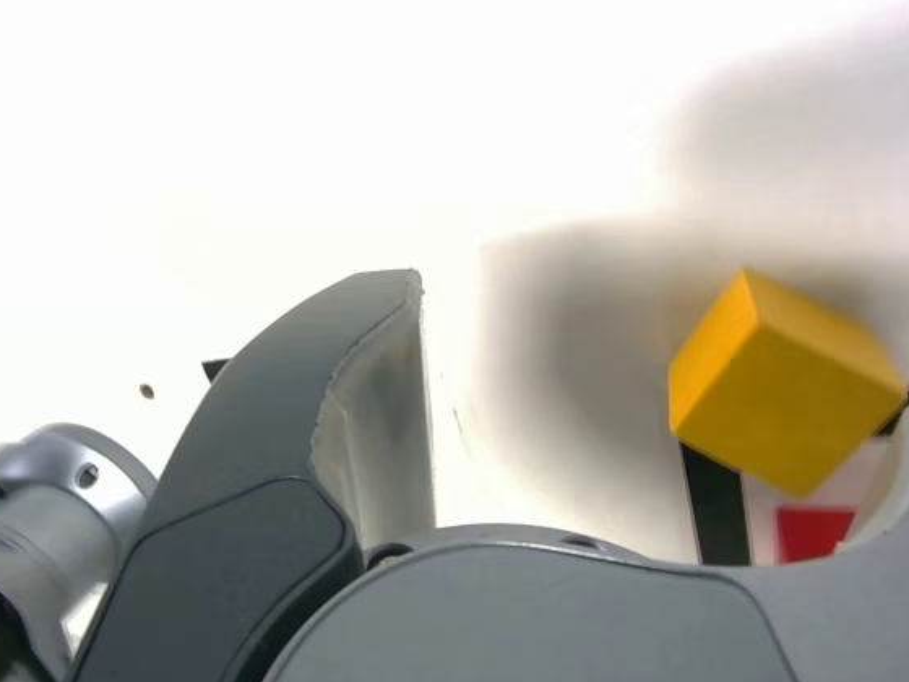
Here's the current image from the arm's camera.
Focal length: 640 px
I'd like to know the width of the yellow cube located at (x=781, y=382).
About 2.1 in.
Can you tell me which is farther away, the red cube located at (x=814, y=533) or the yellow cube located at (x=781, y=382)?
The red cube.
